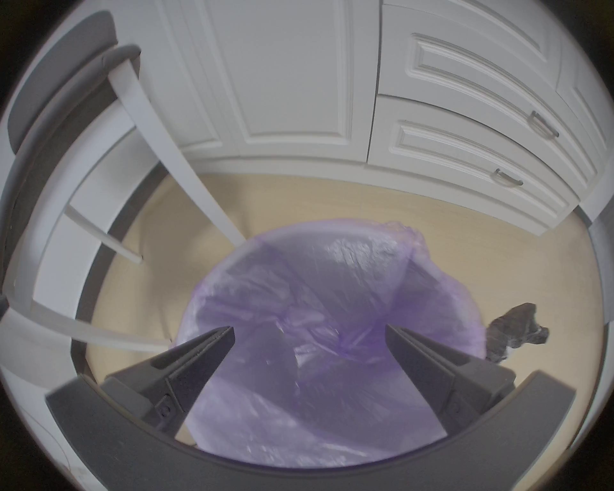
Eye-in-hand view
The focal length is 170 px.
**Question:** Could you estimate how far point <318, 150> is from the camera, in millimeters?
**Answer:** 415 millimeters.

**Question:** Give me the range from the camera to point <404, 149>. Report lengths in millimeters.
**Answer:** 331 millimeters.

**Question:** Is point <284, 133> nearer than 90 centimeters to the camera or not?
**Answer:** Yes.

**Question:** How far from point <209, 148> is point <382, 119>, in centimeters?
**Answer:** 55.6 centimeters.

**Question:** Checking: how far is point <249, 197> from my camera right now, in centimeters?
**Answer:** 51.7 centimeters.

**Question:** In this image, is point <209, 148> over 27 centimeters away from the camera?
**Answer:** Yes.

